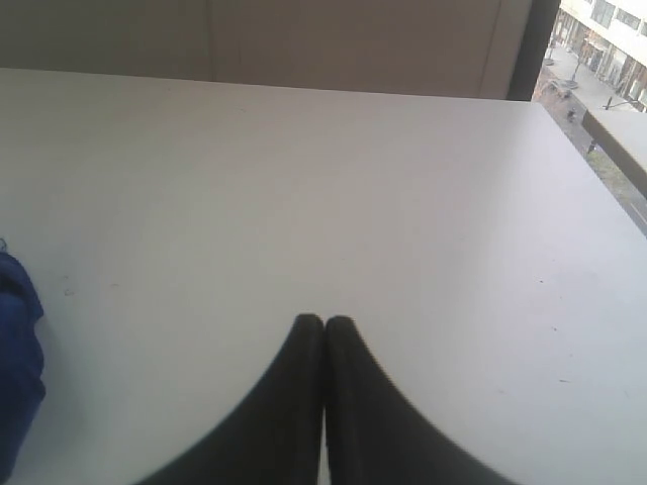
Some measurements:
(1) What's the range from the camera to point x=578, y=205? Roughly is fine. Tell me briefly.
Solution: The camera is 19 inches from point x=578, y=205.
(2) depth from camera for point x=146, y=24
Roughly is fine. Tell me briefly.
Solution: The camera is 29 inches from point x=146, y=24.
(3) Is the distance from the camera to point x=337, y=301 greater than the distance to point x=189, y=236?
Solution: Nope.
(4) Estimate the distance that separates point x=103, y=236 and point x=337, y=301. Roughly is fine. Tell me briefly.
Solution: Close to 8 inches.
